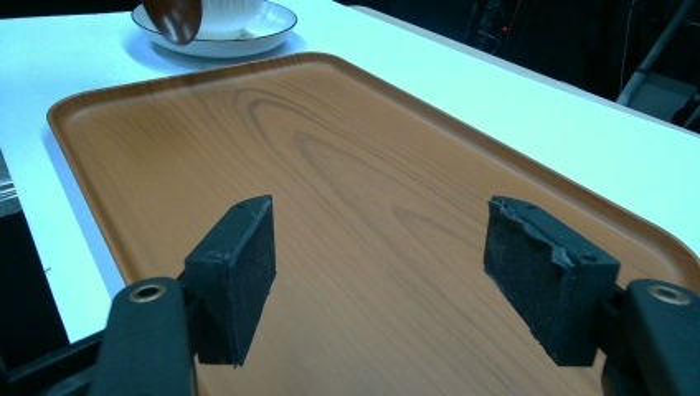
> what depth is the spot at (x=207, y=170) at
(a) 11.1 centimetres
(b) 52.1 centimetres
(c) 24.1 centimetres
c
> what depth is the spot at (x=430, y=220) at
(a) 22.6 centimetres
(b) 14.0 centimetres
a
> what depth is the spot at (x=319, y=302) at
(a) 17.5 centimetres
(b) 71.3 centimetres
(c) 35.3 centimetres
a
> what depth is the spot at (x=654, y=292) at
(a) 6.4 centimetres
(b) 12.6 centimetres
a
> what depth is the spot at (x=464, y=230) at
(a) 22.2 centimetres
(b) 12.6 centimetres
a
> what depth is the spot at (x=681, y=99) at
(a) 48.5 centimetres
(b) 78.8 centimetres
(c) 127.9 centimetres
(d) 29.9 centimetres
c
